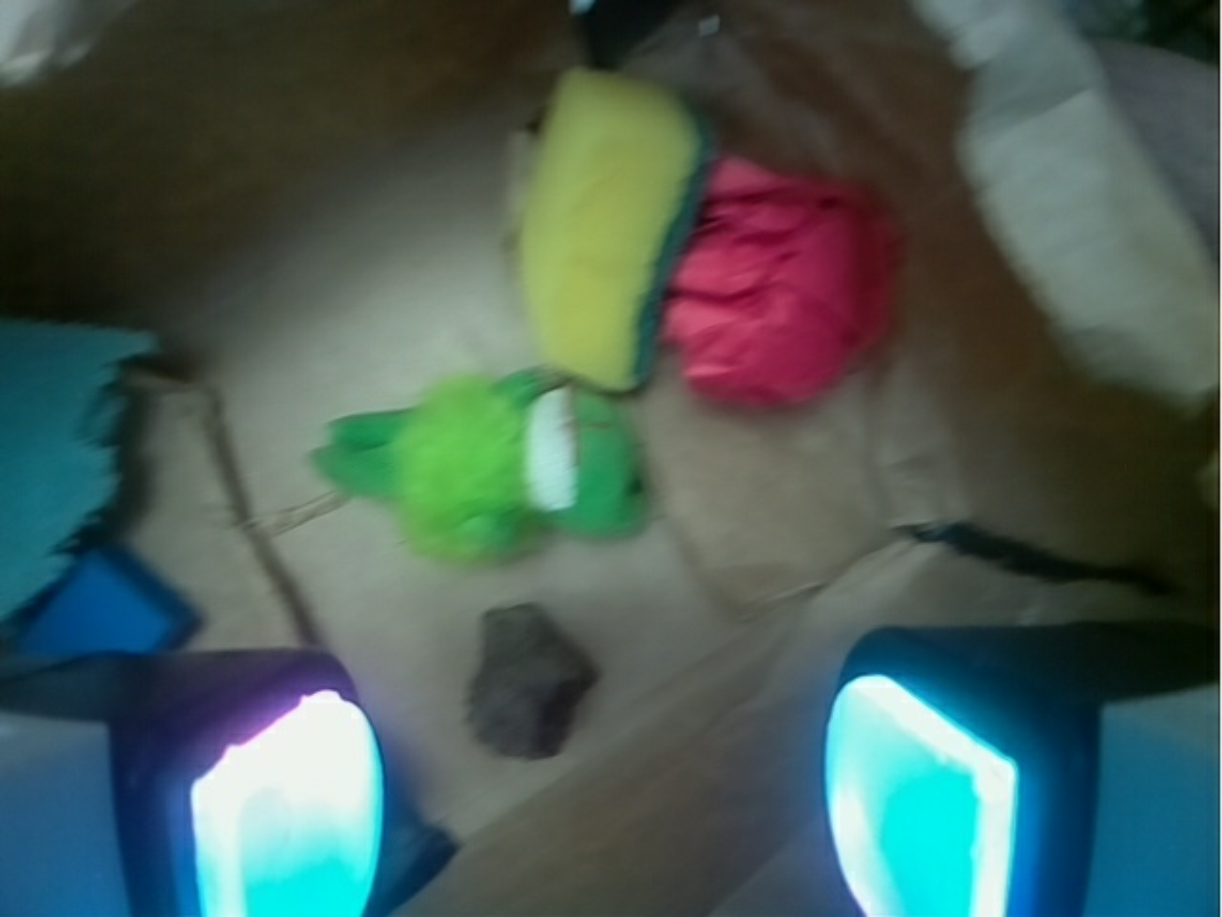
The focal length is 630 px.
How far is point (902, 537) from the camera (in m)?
0.161
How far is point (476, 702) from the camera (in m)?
0.148
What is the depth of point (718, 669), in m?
0.171
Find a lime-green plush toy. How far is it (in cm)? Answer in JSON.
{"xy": [487, 470], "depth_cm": 14.4}
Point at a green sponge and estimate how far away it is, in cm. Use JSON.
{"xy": [602, 220], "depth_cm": 12.7}
